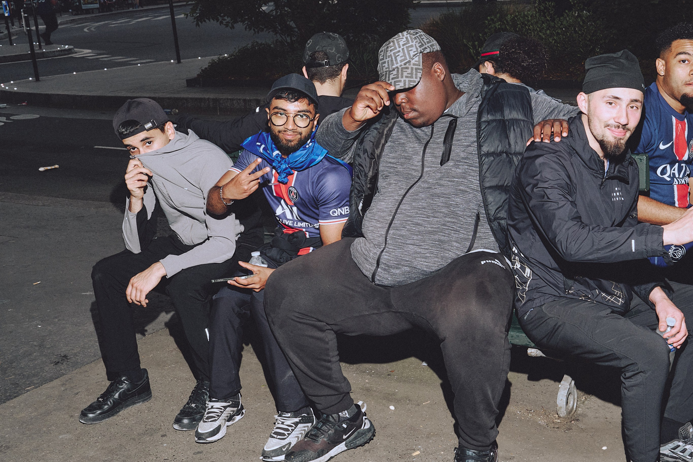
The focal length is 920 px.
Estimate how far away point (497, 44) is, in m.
3.451
